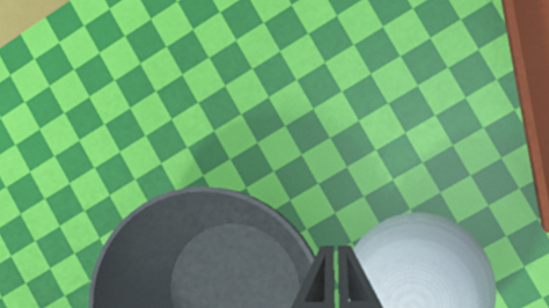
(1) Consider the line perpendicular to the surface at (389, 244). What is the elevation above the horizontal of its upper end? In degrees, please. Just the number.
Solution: 40
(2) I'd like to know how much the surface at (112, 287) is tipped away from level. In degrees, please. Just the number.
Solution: 72
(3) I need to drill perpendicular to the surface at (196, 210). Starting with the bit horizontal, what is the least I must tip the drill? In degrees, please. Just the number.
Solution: 31
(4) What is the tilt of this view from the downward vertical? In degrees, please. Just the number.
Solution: 15
